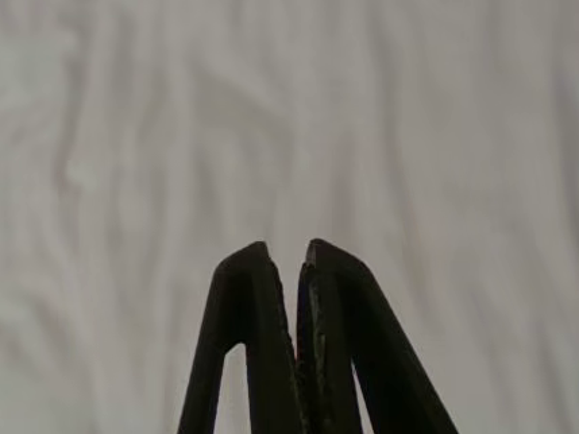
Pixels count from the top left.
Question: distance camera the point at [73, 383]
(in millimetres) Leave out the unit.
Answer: 513

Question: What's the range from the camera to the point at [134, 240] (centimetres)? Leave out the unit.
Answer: 53

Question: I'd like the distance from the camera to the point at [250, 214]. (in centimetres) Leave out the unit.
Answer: 51

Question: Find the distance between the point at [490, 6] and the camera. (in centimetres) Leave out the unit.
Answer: 50

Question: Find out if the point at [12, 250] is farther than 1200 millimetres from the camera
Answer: No

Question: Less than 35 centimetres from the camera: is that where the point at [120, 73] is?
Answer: No

